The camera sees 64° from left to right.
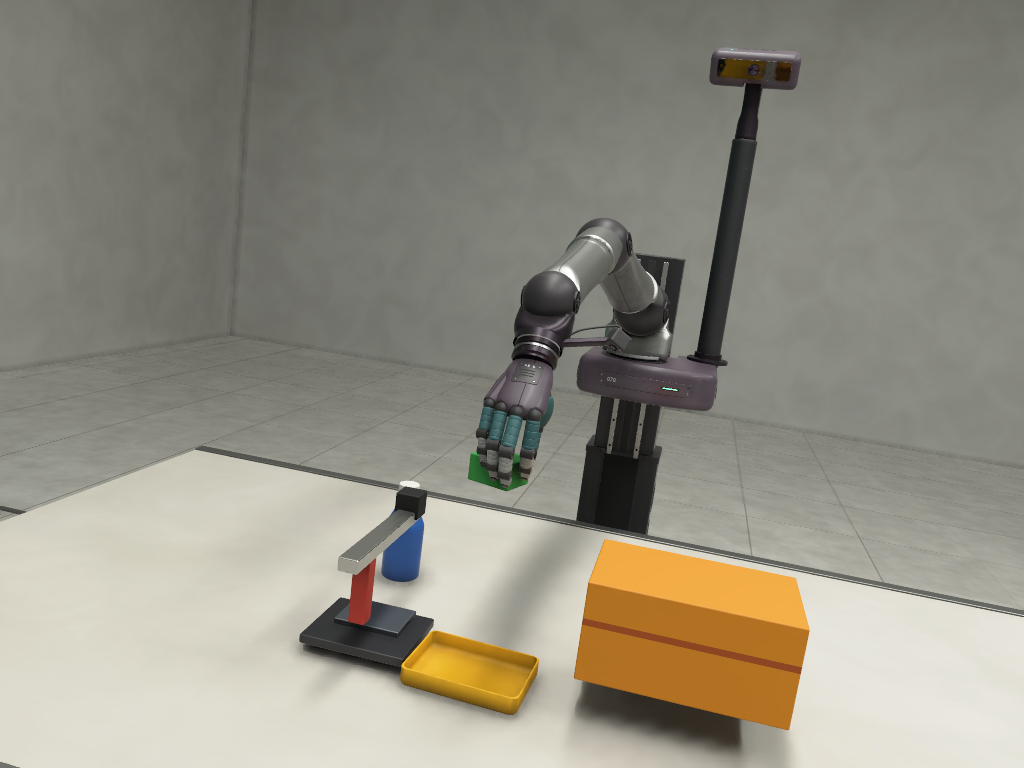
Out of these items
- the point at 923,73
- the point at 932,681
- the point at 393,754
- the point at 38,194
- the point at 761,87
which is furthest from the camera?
the point at 923,73

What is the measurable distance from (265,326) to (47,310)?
2.46 m

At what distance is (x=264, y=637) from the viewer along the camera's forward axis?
1070 millimetres

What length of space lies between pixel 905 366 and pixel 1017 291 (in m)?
1.02

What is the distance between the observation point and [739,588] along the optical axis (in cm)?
96.5

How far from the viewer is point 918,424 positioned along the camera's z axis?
6996 millimetres

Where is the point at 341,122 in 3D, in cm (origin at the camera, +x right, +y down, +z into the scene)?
(-160.5, -246.2, 778.5)

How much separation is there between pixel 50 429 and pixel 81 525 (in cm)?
369.0

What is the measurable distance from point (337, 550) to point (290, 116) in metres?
7.34

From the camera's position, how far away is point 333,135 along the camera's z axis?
7821 mm

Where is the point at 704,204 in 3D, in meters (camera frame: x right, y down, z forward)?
(1.662, -1.549, 7.138)

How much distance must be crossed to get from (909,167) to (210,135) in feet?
19.86

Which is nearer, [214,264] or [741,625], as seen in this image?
[741,625]

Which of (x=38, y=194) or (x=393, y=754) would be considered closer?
(x=393, y=754)

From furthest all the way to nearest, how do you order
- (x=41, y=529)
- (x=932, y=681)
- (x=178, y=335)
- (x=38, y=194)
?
(x=178, y=335), (x=38, y=194), (x=41, y=529), (x=932, y=681)

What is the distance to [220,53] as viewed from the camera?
7471 mm

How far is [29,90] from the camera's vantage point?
552.5 cm

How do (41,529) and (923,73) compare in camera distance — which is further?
(923,73)

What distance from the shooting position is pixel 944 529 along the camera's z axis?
4844mm

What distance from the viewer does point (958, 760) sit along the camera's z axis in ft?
3.26

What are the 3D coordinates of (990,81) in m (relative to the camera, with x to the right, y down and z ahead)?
(3.766, -2.381, 6.508)

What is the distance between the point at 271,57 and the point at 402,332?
2883 millimetres

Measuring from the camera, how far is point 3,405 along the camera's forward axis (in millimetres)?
4884
